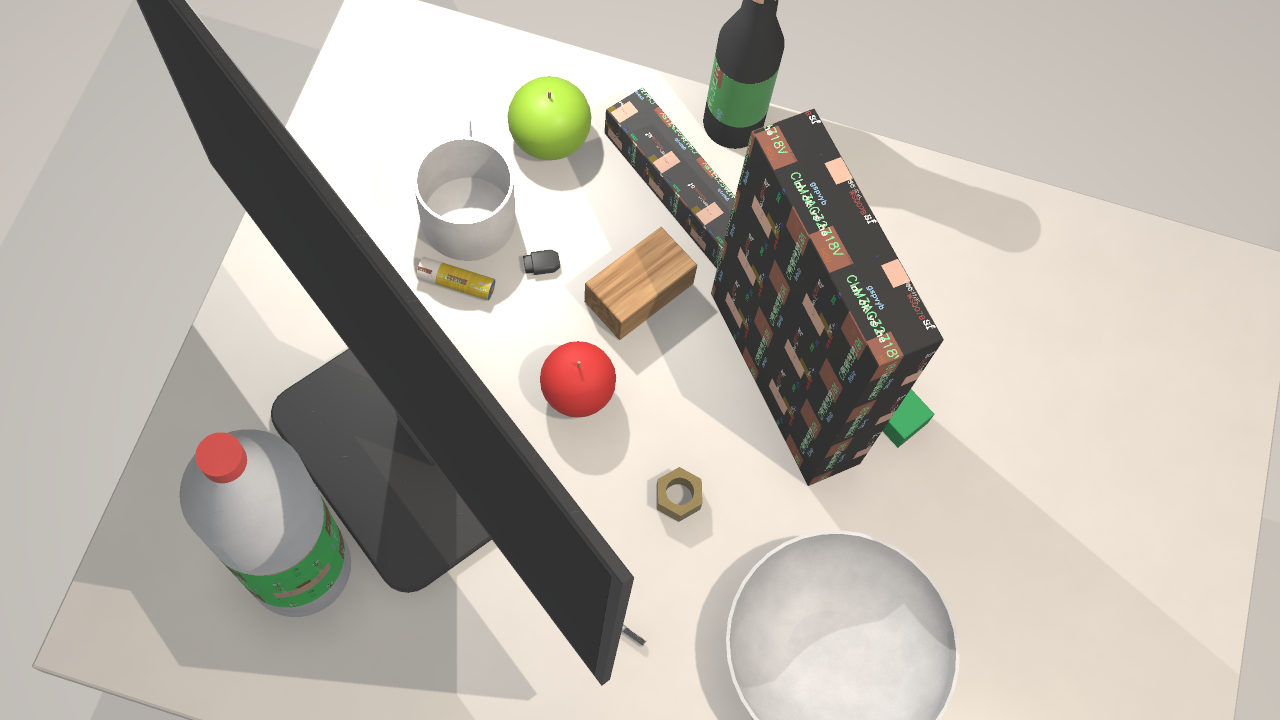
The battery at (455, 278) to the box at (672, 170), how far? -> 0.23 m.
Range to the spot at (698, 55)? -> 2.23 m.
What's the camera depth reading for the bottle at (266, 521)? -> 0.96 m.
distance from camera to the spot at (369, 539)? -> 1.20 m.
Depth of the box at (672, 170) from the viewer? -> 1.31 m.
